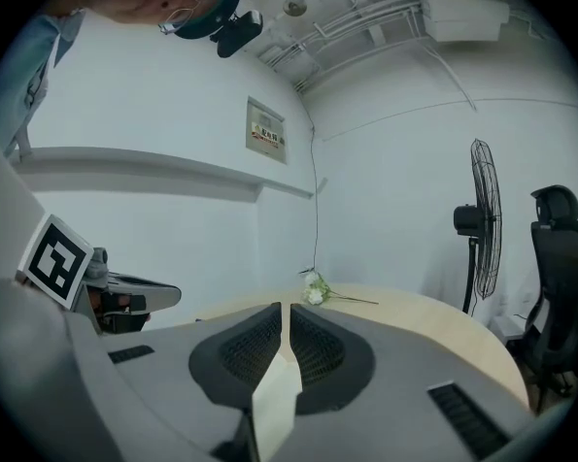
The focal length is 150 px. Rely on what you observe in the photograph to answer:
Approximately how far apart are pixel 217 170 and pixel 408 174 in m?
1.61

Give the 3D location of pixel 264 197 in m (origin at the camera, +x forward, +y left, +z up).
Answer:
(1.166, 0.197, 0.273)

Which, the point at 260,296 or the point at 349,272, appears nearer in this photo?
the point at 260,296

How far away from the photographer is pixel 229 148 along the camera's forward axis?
86.8 cm

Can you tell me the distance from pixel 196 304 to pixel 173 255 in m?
0.35

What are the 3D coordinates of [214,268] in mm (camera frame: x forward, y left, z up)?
(919, 508, -256)

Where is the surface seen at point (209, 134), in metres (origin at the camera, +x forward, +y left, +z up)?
(0.758, 0.502, 0.612)

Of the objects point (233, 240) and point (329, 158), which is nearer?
point (233, 240)

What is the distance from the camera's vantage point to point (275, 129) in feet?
4.22

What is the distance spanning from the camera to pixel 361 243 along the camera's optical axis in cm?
143.7

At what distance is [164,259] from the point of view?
2.247 ft

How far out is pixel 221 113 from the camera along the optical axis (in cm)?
81.3

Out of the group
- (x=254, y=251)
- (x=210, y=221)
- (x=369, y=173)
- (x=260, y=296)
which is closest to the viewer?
(x=260, y=296)

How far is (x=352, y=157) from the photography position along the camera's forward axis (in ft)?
4.74

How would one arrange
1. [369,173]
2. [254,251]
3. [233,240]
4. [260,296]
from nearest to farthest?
1. [260,296]
2. [233,240]
3. [254,251]
4. [369,173]

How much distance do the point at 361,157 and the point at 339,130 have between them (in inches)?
18.36

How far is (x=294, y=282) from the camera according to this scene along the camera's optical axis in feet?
4.56

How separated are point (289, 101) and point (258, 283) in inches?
82.64

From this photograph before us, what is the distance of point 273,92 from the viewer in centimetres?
124.8

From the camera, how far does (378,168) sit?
1.28m

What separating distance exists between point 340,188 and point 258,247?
1082 mm

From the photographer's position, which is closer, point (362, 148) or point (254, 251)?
point (254, 251)

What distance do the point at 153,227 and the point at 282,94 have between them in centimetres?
188.3
